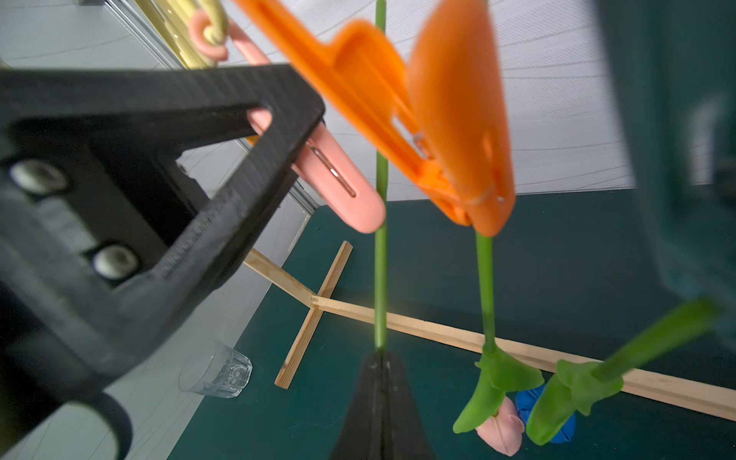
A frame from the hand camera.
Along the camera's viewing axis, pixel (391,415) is 6.7 cm out.
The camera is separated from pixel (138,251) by 6.4 cm.
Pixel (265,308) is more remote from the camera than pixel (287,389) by 16.6 cm.
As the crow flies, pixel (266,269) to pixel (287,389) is 20.3 cm.
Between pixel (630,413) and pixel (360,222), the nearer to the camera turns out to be pixel (360,222).
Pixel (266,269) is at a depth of 40.2 cm.
